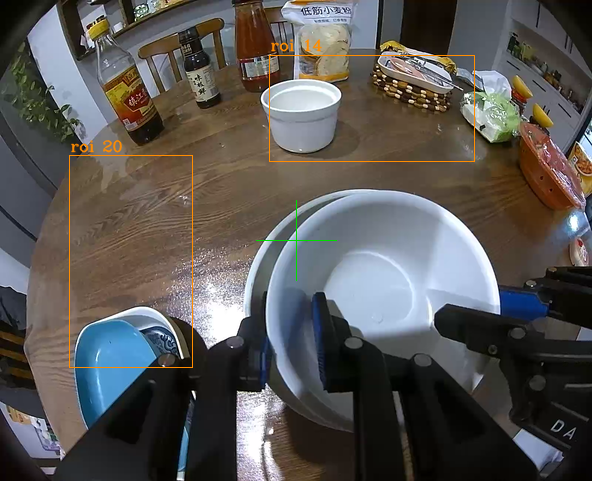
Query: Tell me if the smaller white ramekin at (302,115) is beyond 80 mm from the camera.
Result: yes
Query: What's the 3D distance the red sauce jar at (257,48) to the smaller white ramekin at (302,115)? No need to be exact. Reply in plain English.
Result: They're about 207 mm apart.
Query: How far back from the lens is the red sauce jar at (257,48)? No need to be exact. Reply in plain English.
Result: 255 mm.
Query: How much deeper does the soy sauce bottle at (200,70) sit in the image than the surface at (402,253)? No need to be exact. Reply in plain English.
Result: Depth difference is 124 mm.
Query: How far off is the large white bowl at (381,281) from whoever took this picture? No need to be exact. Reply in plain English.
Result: Looks like 135 mm.
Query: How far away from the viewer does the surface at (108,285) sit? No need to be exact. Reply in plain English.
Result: That's 182 mm.
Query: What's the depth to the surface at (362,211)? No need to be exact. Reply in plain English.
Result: It's about 118 mm away.
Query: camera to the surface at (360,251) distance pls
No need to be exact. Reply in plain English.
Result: 138 mm.
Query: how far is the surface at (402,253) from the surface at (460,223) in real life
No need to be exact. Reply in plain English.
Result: ~44 mm
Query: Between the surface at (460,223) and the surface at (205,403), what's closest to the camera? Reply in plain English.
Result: The surface at (205,403), I think.
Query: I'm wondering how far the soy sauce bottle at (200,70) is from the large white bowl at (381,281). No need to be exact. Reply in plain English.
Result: It's about 379 mm.
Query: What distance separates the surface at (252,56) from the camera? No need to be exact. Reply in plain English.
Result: Around 264 mm.
